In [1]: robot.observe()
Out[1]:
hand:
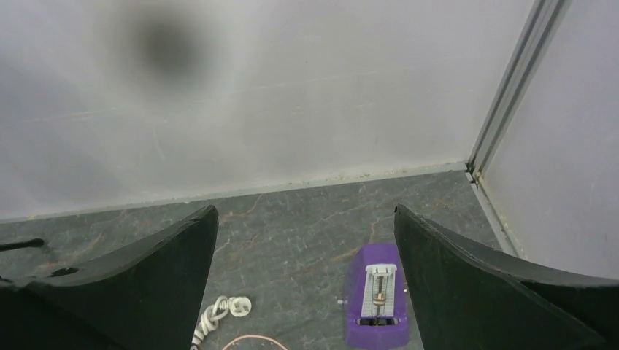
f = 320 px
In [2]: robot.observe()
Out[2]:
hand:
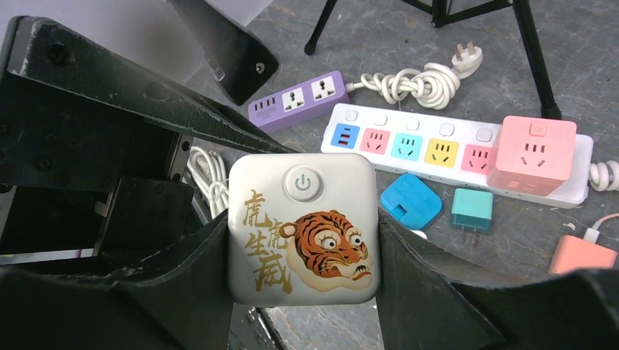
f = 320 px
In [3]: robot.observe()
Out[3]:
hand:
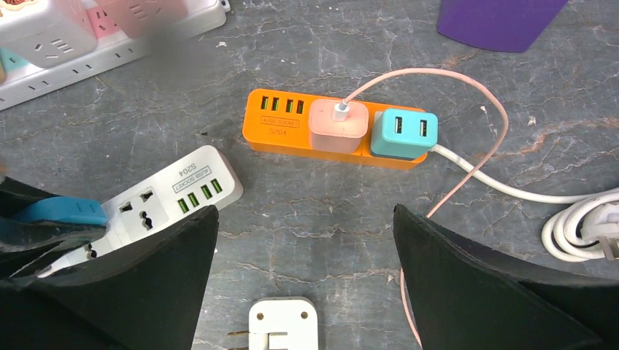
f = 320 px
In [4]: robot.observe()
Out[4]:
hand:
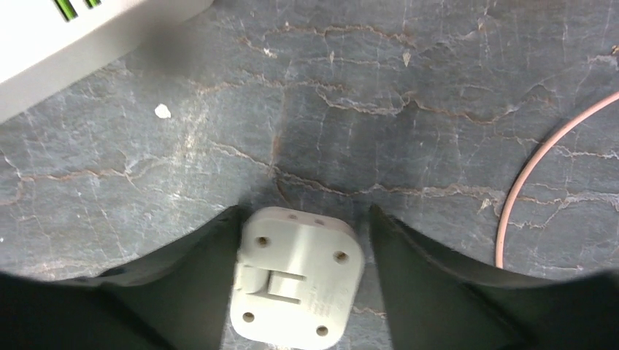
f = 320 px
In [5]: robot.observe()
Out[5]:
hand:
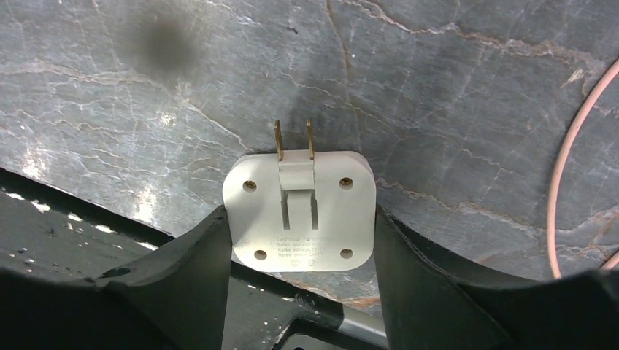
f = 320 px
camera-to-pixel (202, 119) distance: 13.6 centimetres.
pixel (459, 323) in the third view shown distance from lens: 8.6 centimetres.
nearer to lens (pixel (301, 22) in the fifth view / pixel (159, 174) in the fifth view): Pixel (301, 22) in the fifth view.
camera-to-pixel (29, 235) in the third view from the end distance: 18.2 centimetres.
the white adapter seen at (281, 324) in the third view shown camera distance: 25.3 centimetres.
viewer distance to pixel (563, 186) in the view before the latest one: 14.8 centimetres.
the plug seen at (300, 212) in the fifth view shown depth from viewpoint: 13.5 centimetres.
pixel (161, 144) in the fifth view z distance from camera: 14.2 centimetres.
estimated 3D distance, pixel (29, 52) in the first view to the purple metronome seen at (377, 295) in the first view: 57.4 centimetres.
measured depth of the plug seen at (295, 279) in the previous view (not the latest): 14.3 centimetres.
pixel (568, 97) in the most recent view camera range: 12.5 centimetres.
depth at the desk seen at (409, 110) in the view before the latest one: 14.1 centimetres.
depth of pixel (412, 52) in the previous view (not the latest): 13.5 centimetres.
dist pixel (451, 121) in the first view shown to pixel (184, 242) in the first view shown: 58.2 centimetres.
